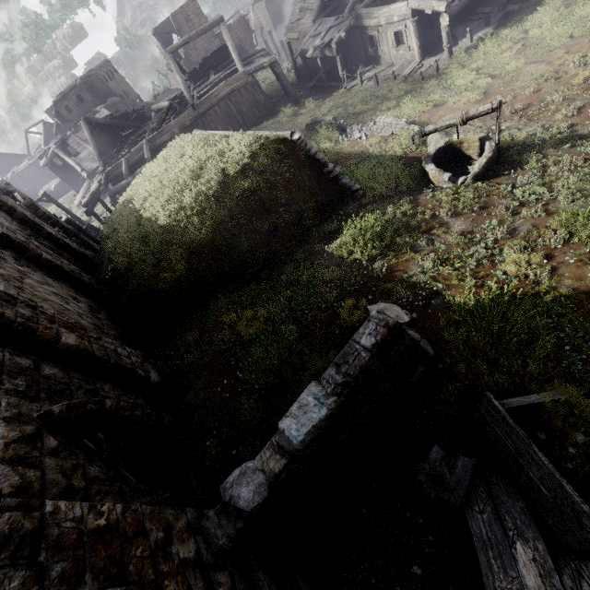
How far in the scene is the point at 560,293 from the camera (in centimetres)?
563

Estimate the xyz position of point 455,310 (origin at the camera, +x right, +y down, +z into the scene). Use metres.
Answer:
(3.43, 0.32, 6.29)

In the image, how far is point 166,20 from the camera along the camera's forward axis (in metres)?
40.1

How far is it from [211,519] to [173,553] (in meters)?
0.66

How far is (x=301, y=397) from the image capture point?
394 centimetres

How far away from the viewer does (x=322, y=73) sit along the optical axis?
23.1 m

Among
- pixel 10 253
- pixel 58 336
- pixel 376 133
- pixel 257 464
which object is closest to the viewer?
pixel 257 464

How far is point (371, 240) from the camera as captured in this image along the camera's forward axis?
8.42 meters

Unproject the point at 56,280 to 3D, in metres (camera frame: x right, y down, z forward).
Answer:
(-7.09, -0.43, 8.78)

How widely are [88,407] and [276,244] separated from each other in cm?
641

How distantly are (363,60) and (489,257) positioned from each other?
874 inches

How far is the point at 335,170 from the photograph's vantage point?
1016 centimetres

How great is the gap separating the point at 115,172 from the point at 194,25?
2800 cm

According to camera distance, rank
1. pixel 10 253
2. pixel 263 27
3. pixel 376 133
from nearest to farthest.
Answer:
pixel 10 253 → pixel 376 133 → pixel 263 27

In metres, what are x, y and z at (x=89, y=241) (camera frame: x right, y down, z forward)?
(-12.67, -3.27, 18.22)

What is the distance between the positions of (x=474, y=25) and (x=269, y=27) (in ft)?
149

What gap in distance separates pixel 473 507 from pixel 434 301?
12.8ft

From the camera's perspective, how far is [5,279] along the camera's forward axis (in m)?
6.49

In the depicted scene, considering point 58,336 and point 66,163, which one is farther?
point 66,163

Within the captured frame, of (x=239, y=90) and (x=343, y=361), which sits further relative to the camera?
(x=239, y=90)

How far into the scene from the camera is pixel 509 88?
1280 centimetres

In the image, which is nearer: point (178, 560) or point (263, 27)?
point (178, 560)

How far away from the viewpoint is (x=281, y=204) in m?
9.48
